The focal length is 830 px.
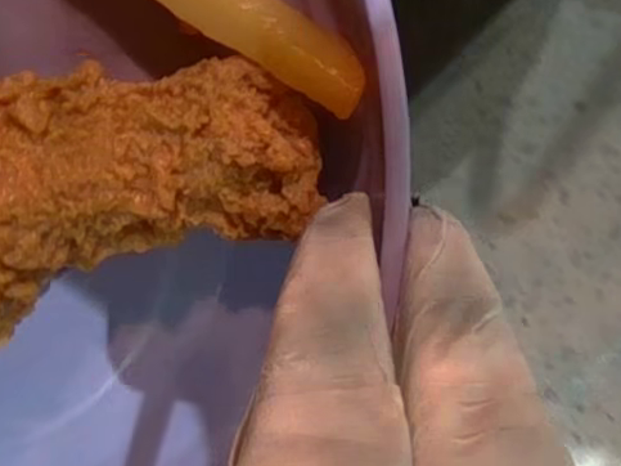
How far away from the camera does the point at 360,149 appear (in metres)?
0.127

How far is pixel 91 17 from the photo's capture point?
16.6cm

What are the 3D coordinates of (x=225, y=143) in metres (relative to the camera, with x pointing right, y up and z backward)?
(-0.013, 0.014, -0.129)

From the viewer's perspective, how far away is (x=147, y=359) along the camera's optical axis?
17.0 centimetres

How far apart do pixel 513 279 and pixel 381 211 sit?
0.242 ft

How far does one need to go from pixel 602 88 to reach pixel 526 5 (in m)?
0.022

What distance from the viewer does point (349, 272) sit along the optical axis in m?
0.106

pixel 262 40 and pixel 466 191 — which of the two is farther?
pixel 466 191

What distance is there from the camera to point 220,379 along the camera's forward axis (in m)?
0.161

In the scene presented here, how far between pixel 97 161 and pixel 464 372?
0.227 feet

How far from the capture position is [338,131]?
0.133 m

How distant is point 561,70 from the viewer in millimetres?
169

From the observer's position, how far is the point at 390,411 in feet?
0.294

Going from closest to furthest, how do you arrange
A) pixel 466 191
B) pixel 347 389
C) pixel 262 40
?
pixel 347 389, pixel 262 40, pixel 466 191

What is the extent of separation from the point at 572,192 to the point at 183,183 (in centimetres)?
8.6

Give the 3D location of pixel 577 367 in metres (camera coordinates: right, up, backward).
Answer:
(0.059, -0.030, -0.184)

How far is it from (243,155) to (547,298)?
8.6cm

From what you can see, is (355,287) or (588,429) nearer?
(355,287)

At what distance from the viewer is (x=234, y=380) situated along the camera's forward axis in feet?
0.521

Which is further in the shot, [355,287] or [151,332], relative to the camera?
[151,332]

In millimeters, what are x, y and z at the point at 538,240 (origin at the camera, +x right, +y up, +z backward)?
(48, -2, -180)

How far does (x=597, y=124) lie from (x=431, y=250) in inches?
2.90

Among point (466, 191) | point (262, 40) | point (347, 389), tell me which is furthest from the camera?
point (466, 191)
